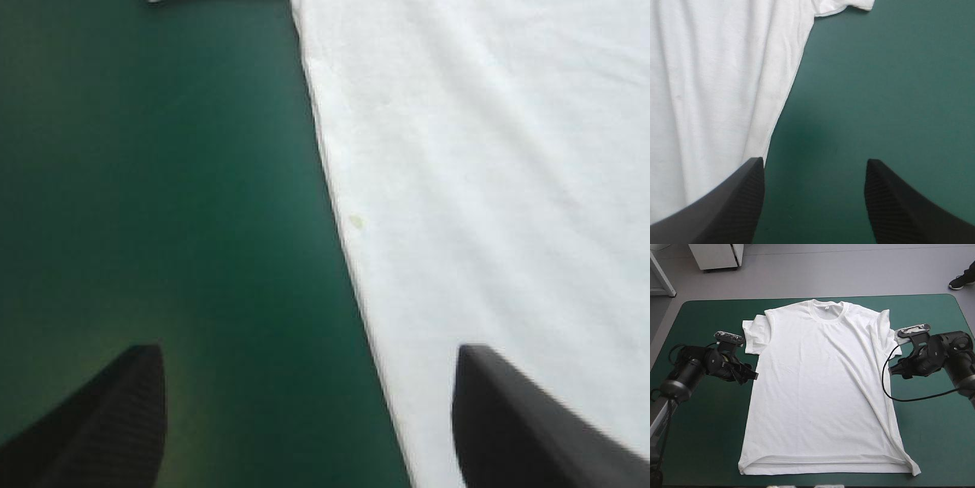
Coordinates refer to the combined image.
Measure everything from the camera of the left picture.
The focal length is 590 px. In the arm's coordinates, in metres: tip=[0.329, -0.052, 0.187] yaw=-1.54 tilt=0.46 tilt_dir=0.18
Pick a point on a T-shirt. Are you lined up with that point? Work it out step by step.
T-shirt: at (530, 175)
Going straight down, the gripper lands at: (332, 336)
Gap right in the image: about 0.075 m
Gap up in the image: about 0.059 m
Image right, in the arm's axes = (cos(yaw), sin(yaw)) = (cos(-1.54), sin(-1.54)) = (0.031, -1.000)
Image up, in the arm's axes = (-sin(yaw), cos(yaw)) = (1.000, 0.031)
Move = gap right * image right + gap up * image up = 0.075 * (0.031, -1.000) + 0.059 * (1.000, 0.031) = (0.061, -0.073) m
Goal = tip + move = (0.329, -0.052) + (0.061, -0.073) = (0.390, -0.125) m
Length of the move = sqrt(0.061^2 + (-0.073)^2) = 0.095 m
Lined up (within 0.02 m)? 0.095 >= 0.02, so no
